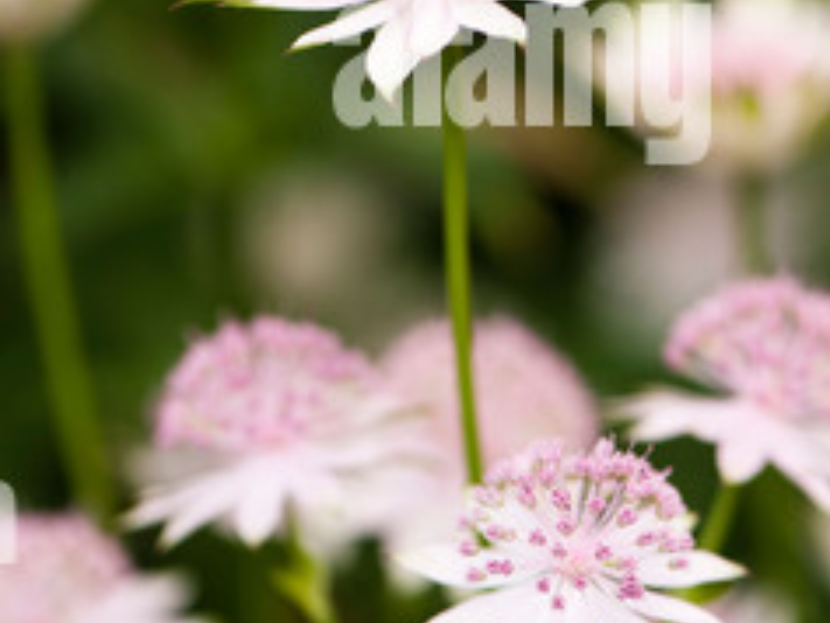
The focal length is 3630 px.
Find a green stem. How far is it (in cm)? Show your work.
Location: (460, 271)
Edges: (450, 47), (474, 484)
Apparent size = √((474 - 450)² + (484 - 47)²) = 438 px
Physical size ≈ 2.8 cm
Distance from the camera = focal length · physical size / apparent size = 3630 · 2.8 / 438 = 23.2 cm
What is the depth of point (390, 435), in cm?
25.2
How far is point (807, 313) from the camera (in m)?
0.251
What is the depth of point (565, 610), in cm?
22.2
